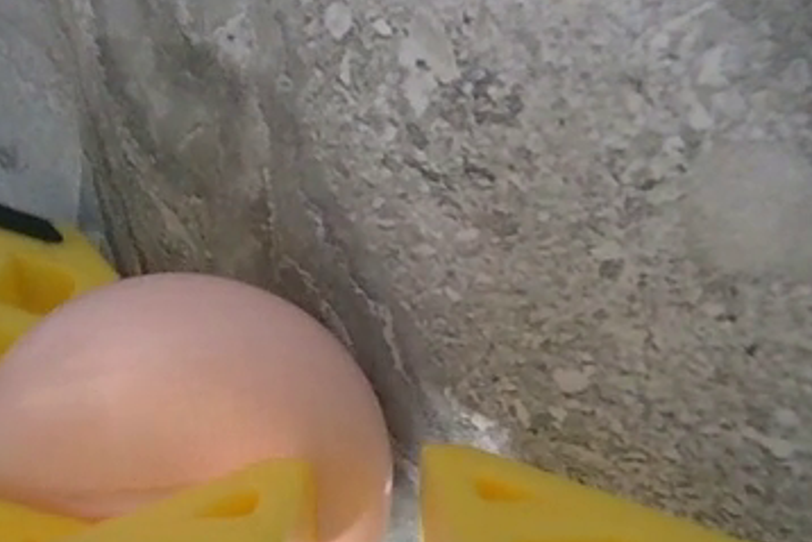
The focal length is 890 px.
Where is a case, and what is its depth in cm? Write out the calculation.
Location: (162, 404)
Edges: (16, 343), (388, 510)
Size in the image = sqrt((388 - 16)^2 + (510 - 343)^2) = 408 px
True size ≈ 4.5 cm
Distance = focal length * true size / size in the image = 890 * 4.5 / 408 = 9.8 cm
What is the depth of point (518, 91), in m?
0.087
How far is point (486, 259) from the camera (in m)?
0.094
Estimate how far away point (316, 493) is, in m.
0.090
